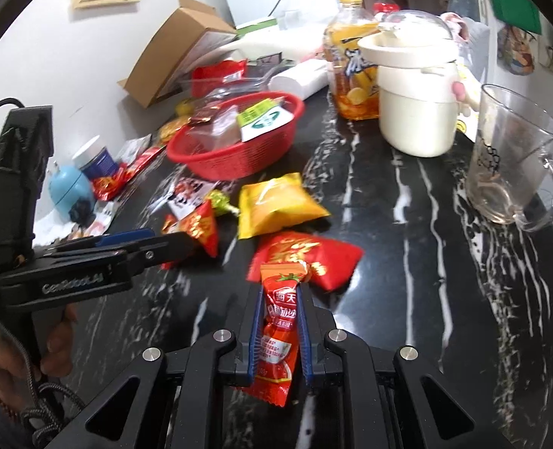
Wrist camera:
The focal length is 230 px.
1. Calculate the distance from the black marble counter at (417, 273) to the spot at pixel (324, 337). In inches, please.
4.5 in or so.
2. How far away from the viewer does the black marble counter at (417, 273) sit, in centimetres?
Somewhere near 14.9 cm.
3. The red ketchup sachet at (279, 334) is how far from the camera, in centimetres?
Looks like 10.3 cm.
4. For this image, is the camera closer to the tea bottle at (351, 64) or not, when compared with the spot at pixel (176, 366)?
nope
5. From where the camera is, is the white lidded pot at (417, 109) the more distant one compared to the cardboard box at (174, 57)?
nope
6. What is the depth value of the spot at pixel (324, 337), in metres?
The camera is 0.076 m from the spot at pixel (324, 337).
